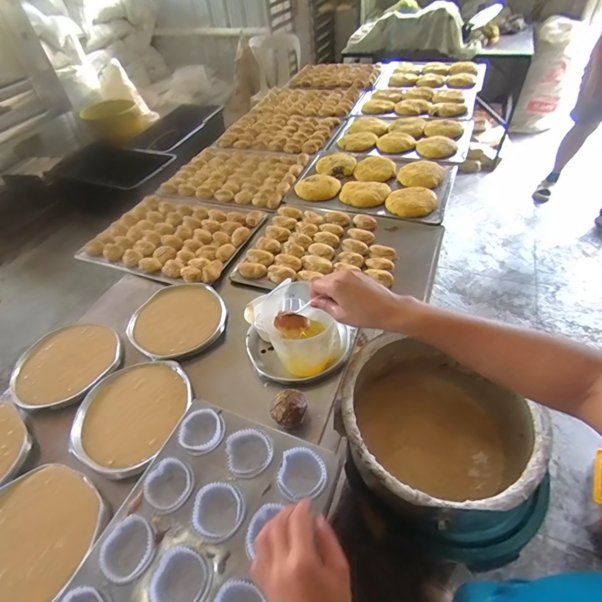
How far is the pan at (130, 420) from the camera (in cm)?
61.5
